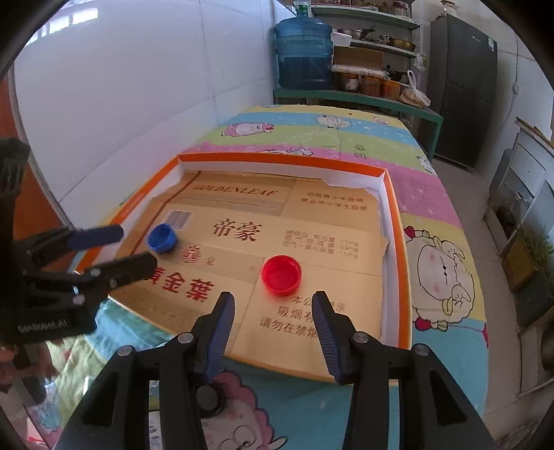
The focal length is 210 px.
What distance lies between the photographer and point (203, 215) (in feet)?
0.730

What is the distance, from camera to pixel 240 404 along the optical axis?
108 mm

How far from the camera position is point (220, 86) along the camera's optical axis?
1.494ft

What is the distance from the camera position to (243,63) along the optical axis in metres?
0.518

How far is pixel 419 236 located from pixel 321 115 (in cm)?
44.0

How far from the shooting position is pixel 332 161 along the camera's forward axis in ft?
0.783

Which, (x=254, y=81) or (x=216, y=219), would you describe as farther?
(x=254, y=81)

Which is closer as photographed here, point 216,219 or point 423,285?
point 423,285

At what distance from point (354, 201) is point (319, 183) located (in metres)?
0.053

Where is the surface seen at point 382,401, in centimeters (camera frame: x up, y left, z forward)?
(-4.7, -3.2, 4.4)

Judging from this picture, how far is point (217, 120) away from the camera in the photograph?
0.494 meters

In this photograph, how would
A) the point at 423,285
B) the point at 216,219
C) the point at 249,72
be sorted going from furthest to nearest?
the point at 249,72 → the point at 216,219 → the point at 423,285

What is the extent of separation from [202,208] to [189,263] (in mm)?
73

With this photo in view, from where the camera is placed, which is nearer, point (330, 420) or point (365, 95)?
point (330, 420)

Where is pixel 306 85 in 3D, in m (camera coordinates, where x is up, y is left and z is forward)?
(0.713, -0.141, 0.768)

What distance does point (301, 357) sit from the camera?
130 millimetres

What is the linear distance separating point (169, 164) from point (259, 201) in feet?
0.539

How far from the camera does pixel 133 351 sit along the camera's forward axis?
0.206 feet

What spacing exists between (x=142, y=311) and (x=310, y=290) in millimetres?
148

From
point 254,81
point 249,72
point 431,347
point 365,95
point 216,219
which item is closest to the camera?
point 431,347

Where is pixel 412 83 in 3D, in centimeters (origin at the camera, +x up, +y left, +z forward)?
(72.4, -62.6, 60.9)

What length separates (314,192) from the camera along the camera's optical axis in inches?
9.61

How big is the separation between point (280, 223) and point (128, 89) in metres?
0.344
